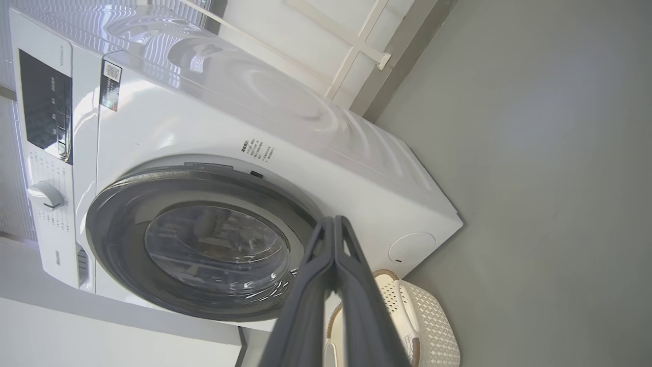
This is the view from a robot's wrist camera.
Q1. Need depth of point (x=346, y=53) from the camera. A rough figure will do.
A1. 105cm

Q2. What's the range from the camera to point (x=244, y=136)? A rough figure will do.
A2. 36cm

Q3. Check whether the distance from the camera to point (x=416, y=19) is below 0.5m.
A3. no

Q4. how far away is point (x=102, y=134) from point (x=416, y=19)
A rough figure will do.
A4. 110cm

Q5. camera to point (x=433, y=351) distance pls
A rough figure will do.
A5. 36cm

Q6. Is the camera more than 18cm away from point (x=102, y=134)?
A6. yes

